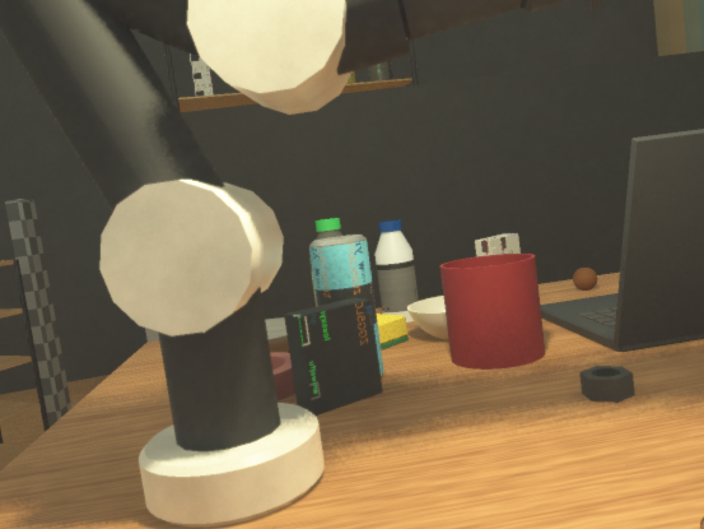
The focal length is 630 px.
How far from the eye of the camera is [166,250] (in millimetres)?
340

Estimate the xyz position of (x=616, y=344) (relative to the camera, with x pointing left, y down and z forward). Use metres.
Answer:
(-0.238, 0.072, 0.566)

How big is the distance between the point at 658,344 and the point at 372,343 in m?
0.260

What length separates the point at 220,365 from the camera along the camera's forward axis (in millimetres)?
361

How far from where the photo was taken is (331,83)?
0.378 m

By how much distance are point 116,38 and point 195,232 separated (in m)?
0.122

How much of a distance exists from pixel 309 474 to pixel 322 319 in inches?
6.24

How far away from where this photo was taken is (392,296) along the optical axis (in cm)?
82.6

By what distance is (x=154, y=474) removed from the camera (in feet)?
1.164

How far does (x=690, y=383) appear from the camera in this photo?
0.465 m

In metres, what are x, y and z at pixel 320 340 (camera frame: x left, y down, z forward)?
(0.026, 0.061, 0.509)

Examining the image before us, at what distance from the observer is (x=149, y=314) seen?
34.5 cm

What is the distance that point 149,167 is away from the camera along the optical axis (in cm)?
35.1

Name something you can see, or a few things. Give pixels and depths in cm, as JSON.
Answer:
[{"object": "bottle", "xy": [395, 270], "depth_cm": 82.1}, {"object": "box", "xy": [334, 355], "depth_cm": 51.6}, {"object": "nut", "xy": [607, 386], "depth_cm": 44.8}]
